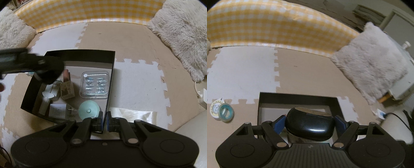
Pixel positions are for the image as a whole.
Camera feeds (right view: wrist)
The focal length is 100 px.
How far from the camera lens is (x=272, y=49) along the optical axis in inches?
15.31

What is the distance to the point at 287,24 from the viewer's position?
0.307m

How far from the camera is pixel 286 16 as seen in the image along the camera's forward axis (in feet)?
0.888

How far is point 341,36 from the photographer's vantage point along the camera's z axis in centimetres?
42.2

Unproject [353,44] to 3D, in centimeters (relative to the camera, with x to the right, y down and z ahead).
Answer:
(23.6, -27.1, 44.1)

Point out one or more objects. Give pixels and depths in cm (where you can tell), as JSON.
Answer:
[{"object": "yellow checked barrier", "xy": [271, 28], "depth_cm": 31.2}, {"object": "glossy black oval case", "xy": [309, 125], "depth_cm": 12.0}, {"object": "black box", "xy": [297, 98], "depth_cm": 22.9}, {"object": "white round tin", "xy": [215, 109]}, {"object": "teal tape ring", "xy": [225, 112]}]

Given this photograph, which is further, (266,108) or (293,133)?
(266,108)

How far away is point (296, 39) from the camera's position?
1.338ft

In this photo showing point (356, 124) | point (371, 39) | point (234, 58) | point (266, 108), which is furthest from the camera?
point (371, 39)

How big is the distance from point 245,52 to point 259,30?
0.370ft

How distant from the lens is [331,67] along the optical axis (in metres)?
0.495

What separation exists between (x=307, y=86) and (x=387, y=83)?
0.413 m

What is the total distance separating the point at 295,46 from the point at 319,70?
0.585ft

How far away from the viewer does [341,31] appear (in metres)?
0.391

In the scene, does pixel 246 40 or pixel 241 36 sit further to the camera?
pixel 246 40

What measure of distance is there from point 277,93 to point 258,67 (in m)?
0.183

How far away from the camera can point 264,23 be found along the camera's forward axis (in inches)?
10.83

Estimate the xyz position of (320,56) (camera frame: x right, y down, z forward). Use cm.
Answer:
(6.2, -22.1, 52.4)
